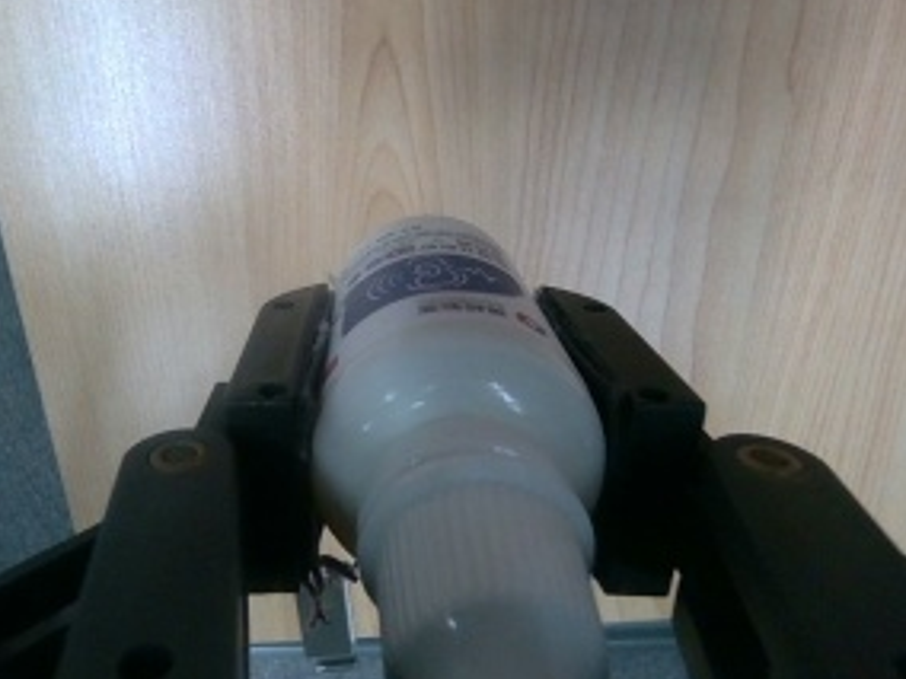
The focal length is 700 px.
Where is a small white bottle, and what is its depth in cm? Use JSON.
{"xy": [460, 431], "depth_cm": 6.9}
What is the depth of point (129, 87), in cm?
20.9
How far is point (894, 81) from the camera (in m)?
0.219
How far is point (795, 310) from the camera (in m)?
0.251
